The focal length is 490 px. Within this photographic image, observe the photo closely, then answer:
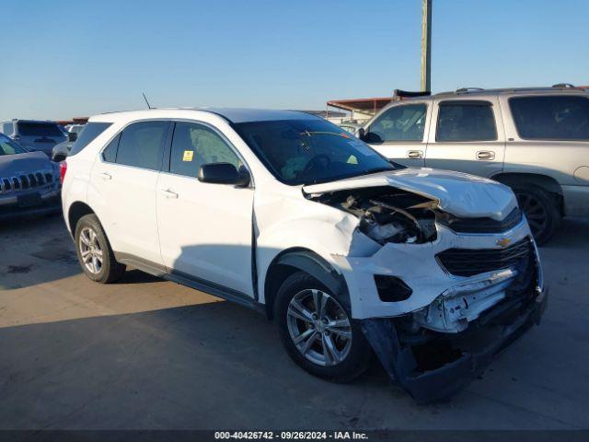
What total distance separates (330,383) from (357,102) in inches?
812

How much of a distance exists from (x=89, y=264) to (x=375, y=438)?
13.0 ft

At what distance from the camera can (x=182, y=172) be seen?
4258mm

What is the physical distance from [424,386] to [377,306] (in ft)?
1.69

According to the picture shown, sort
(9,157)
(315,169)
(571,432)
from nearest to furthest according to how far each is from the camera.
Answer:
(571,432) → (315,169) → (9,157)

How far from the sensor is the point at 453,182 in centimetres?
340

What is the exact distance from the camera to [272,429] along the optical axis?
114 inches

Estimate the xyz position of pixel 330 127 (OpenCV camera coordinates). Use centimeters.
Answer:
(35, -90, 473)

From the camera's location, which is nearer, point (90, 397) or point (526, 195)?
point (90, 397)

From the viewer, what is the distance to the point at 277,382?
3.38 meters

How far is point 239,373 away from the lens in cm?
353

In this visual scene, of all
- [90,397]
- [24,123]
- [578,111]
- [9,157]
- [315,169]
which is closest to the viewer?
[90,397]

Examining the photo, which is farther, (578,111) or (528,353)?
(578,111)

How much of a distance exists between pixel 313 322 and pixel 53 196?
22.5ft

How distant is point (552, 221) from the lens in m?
6.18

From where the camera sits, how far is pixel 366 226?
3.09m

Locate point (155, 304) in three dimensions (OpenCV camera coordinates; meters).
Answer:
(-1.37, 0.82, 4.84)

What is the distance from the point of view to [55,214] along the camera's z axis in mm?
9336

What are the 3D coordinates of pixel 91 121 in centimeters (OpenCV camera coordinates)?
(-228, -112, 552)

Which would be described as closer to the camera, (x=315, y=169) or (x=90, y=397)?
(x=90, y=397)

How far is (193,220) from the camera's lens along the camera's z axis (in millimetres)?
4098

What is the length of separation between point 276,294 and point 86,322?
1.99 metres

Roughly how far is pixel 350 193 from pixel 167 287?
8.93ft
